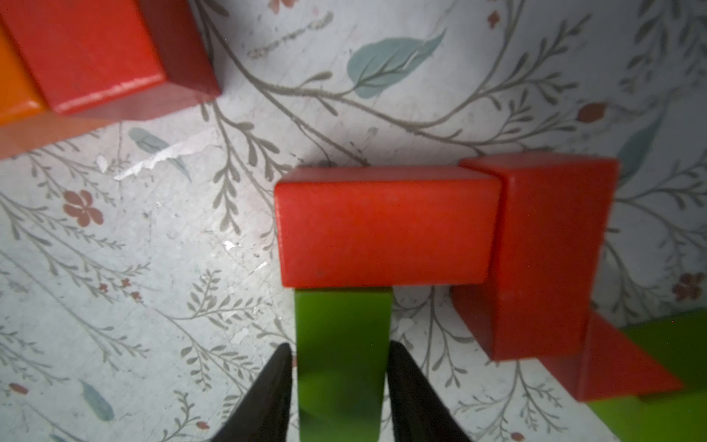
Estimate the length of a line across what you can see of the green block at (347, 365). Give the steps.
Physical size ≈ 2.8 cm
Edges: (297, 365), (386, 365)
Size in pixels = 386 − 297 = 89 px
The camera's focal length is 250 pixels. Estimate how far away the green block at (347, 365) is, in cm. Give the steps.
Distance = focal length × physical size / size in pixels = 250 × 2.8 / 89 = 7.9 cm
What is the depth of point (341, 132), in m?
0.09
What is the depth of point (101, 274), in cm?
10.2
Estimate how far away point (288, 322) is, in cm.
11.0
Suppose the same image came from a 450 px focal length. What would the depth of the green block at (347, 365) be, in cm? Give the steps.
Distance = focal length × physical size / size in pixels = 450 × 2.8 / 89 = 14.2 cm
